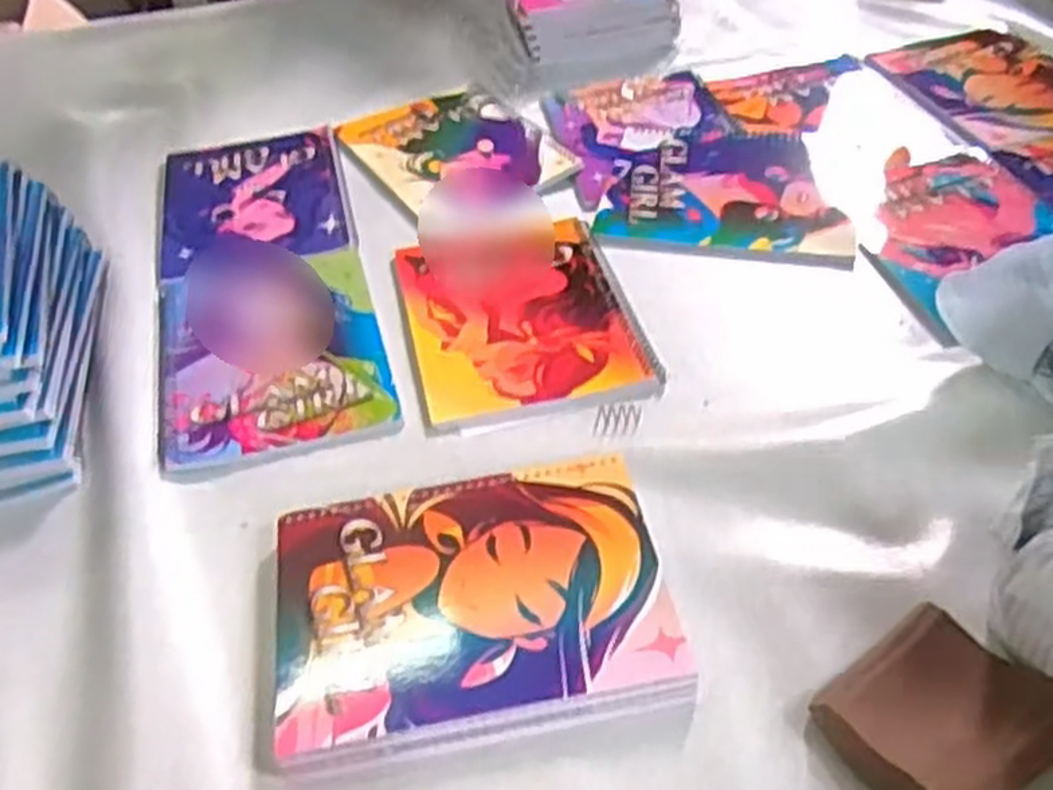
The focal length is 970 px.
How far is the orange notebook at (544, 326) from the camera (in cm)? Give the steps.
Edge pixels: (416, 377), (648, 338)
True size ≈ 16.4 cm
Apparent size = √((648 - 416)² + (377 - 338)²) = 235 px
Distance from the camera = focal length · true size / apparent size = 970 · 16.4 / 235 = 67.7 cm
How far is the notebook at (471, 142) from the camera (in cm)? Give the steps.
Edge pixels: (334, 129), (578, 168)
True size ≈ 21.5 cm
Apparent size = √((578 - 334)² + (168 - 129)²) = 247 px
Distance from the camera = focal length · true size / apparent size = 970 · 21.5 / 247 = 84.4 cm
